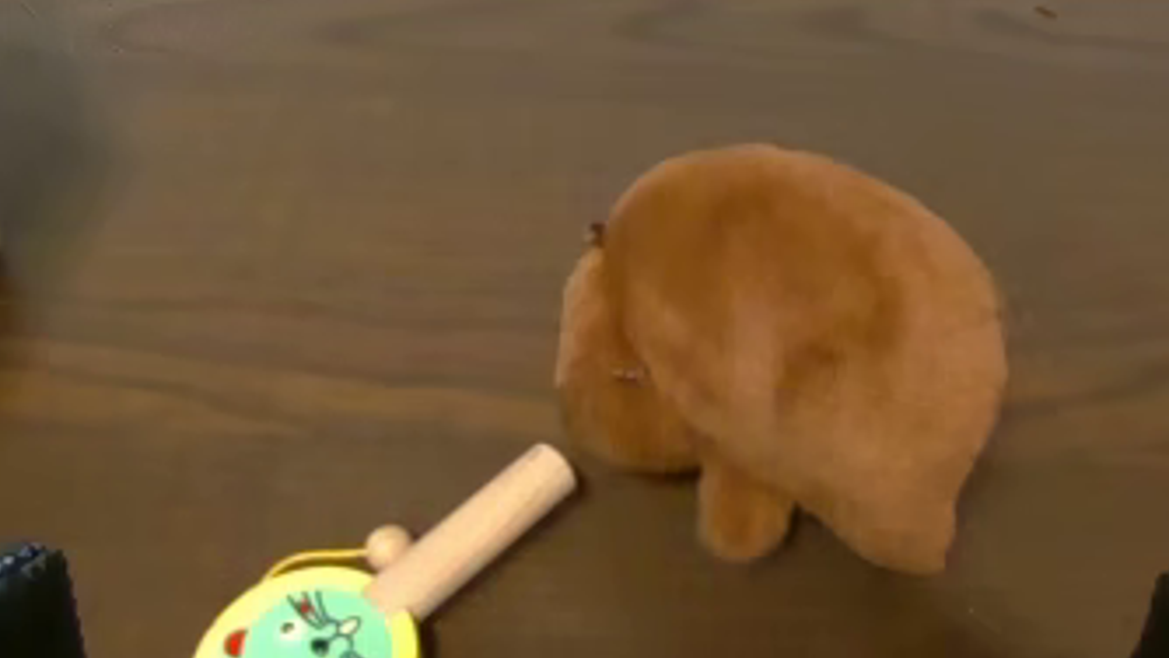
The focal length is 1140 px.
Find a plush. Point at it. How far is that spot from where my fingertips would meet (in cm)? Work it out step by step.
Where the fingertips would meet: at (596, 647), depth ≈ 9.5 cm
Plush: at (785, 341), depth ≈ 24.6 cm
Forward = object depth - fingertip depth = 24.6 - 9.5 = 15.1 cm
Right of the fingertips ≈ 4.1 cm
Down from the fingertips ≈ -1.1 cm
Distance = sqrt(forward^2 + right^2 + down^2) = sqrt(15.1^2 + 4.1^2 + (-1.1)^2) = 15.7 cm
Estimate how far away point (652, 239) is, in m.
0.27
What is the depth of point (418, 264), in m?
0.37
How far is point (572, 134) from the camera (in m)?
0.44
